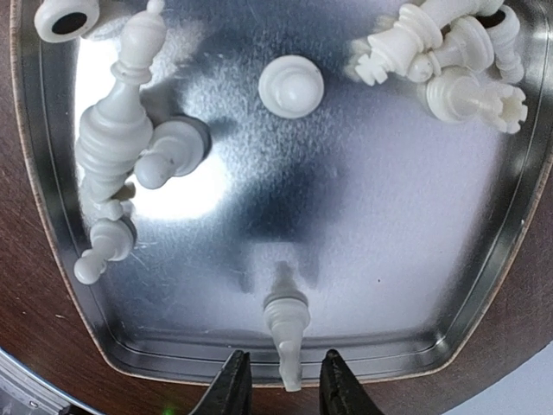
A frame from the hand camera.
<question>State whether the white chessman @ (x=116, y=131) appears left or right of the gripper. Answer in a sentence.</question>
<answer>The answer is left.</answer>
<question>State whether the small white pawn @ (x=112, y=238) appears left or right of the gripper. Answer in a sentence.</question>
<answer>The answer is left.</answer>
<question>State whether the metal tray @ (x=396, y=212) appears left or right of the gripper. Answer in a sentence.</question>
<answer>The answer is right.</answer>
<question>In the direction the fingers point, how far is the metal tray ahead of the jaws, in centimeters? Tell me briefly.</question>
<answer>1.9 cm ahead.</answer>
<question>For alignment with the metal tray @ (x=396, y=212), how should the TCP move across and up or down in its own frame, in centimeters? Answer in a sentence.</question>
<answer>Move 3.6 cm right and 4.9 cm up.</answer>
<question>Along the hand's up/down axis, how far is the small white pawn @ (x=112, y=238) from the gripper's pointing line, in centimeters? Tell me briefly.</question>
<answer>Just 4.4 cm up.</answer>
